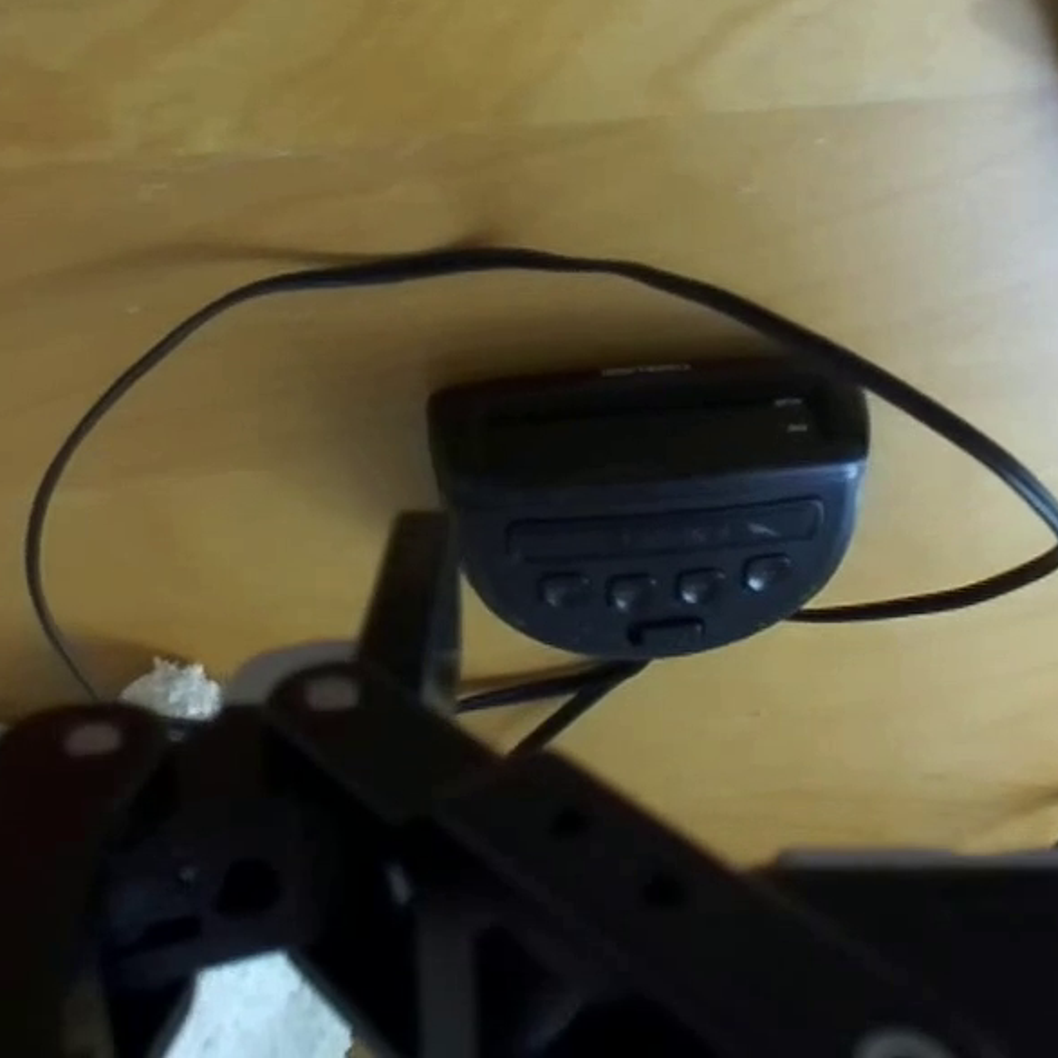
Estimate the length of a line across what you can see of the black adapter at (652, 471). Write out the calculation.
Real size ~ 6.7 cm
Opposite edges: (643, 365), (668, 657)
Apparent size = sqrt((668 - 643)**2 + (657 - 365)**2) = 293 px
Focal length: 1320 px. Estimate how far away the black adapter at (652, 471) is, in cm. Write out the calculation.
Depth = focal length * real size / apparent size = 1320 * 6.7 / 293 = 30.2 cm
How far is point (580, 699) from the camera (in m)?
0.350
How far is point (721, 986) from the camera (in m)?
0.074
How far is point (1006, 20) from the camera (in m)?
0.281
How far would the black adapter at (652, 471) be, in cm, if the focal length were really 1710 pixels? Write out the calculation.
Depth = focal length * real size / apparent size = 1710 * 6.7 / 293 = 39.1 cm
